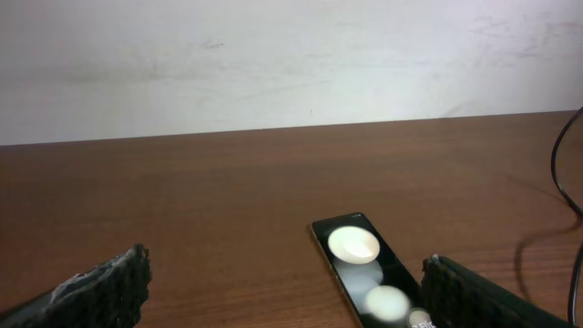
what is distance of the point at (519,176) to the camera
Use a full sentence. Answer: In camera coordinates, the point at (519,176) has a depth of 46.1 cm.
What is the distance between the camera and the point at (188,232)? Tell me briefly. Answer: The point at (188,232) sits 35.4 cm from the camera.
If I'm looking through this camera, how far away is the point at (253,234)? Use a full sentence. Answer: The estimated depth of the point at (253,234) from the camera is 35.2 cm.
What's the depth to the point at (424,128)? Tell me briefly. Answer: The scene depth at the point at (424,128) is 62.9 cm.
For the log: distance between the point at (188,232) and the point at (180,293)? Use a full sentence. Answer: The point at (188,232) and the point at (180,293) sit about 8.6 cm from each other.
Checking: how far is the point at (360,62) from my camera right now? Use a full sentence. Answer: Relative to the camera, the point at (360,62) sits at a depth of 59.1 cm.
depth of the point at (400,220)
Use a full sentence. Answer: Relative to the camera, the point at (400,220) sits at a depth of 37.2 cm.
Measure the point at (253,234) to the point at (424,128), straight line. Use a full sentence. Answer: As the crow flies, the point at (253,234) to the point at (424,128) is 45.8 cm.
